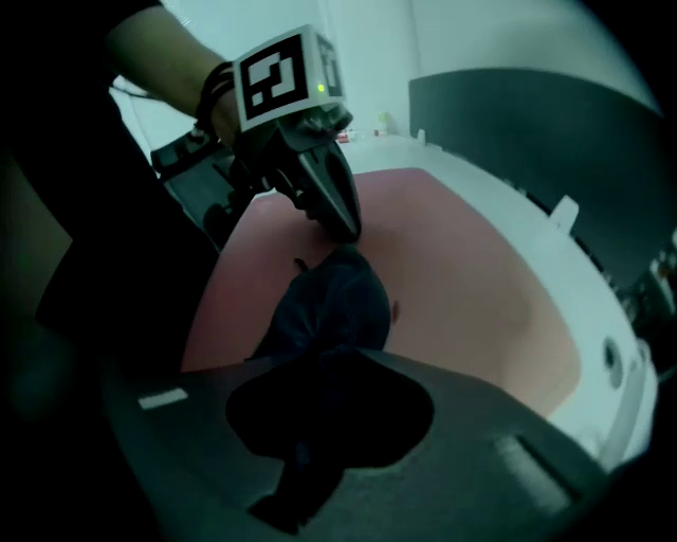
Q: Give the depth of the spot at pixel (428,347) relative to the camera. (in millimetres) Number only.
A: 106
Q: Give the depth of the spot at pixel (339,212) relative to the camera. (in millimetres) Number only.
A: 151
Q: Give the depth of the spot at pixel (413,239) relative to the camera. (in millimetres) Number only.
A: 181
